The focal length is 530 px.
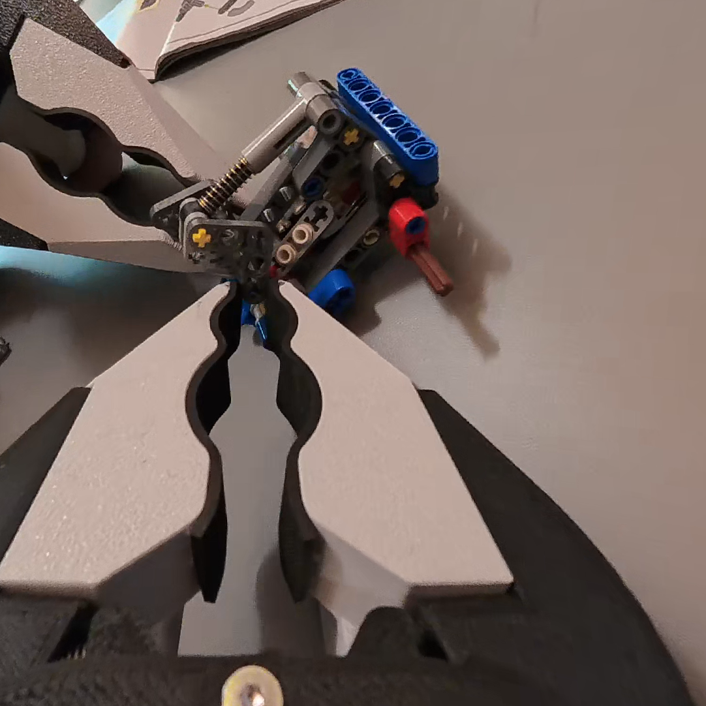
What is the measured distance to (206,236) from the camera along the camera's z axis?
0.13 metres

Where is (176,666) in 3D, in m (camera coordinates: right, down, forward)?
(-0.018, 0.031, 0.051)

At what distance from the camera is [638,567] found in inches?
4.58

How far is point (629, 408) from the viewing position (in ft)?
0.42

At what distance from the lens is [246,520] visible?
0.15 meters

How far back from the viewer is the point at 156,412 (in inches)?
3.32

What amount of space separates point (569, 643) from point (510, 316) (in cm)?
9.3

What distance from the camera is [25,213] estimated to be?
6.29 inches

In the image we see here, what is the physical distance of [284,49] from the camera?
0.800 feet

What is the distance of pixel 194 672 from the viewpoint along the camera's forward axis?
0.05 metres

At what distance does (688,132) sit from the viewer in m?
0.15

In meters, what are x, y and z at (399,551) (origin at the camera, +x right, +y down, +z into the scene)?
(0.005, 0.025, 0.071)

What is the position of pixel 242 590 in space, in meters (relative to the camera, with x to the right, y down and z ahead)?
(-0.032, 0.066, 0.145)

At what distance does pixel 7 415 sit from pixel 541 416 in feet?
0.74
